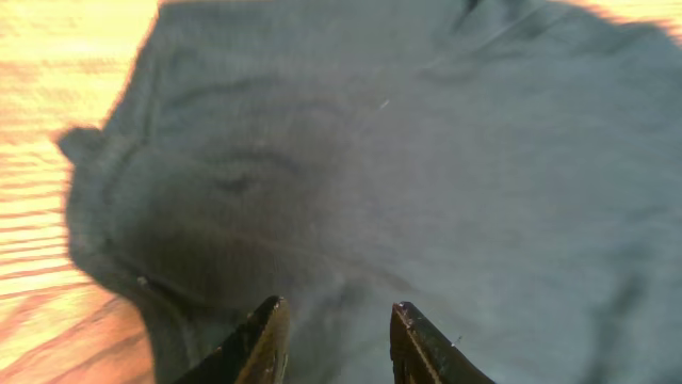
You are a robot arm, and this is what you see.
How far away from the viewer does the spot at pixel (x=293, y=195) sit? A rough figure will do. Somewhere near 0.15 m.
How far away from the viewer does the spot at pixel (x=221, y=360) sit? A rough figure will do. Somewhere near 0.06 m.
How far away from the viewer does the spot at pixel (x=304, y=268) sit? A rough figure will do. Somewhere near 0.14 m.
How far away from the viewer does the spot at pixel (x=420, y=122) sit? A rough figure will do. Somewhere near 0.16 m.
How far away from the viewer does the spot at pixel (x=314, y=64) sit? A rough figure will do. Somewhere near 0.16 m.
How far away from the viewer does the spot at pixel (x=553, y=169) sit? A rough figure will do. Somewhere near 0.17 m.
